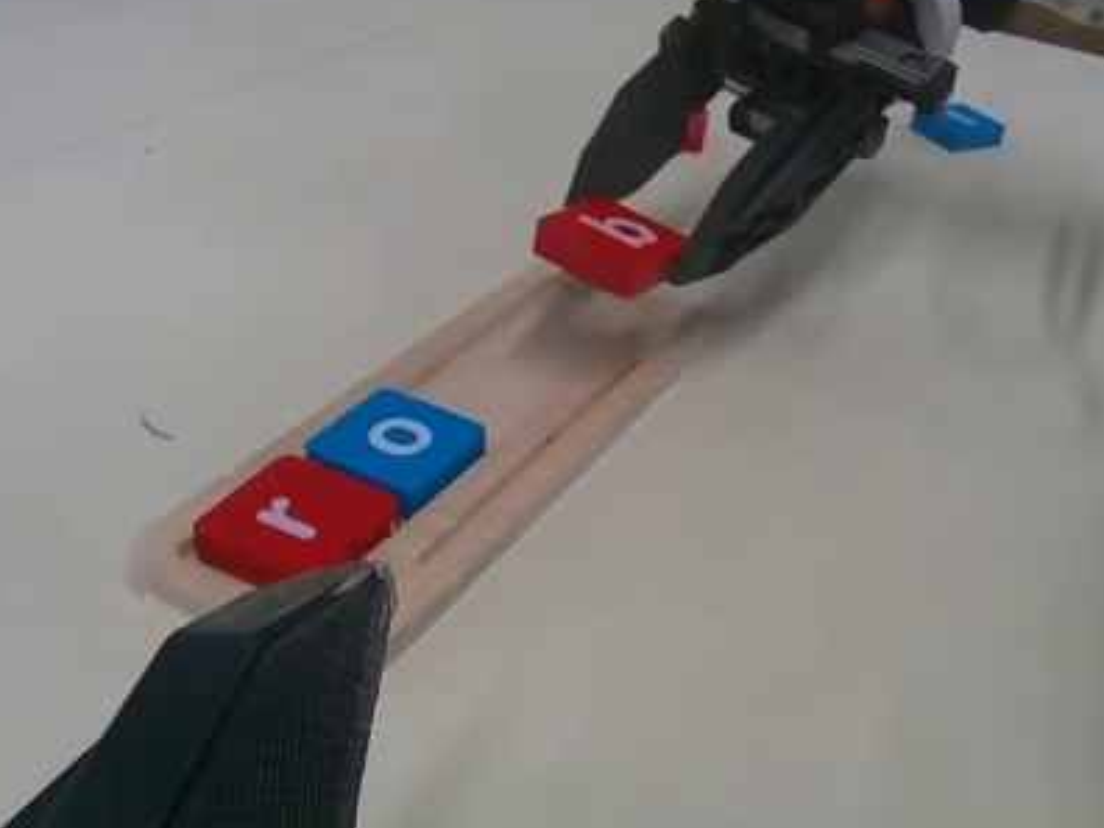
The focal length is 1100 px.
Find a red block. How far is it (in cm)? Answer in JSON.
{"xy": [299, 519], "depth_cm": 19.9}
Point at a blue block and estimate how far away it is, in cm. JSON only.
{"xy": [405, 444], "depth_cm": 22.0}
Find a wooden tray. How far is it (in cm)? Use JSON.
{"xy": [553, 361], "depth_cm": 27.2}
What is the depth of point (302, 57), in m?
0.423
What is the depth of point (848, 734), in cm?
19.3
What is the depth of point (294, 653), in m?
0.080
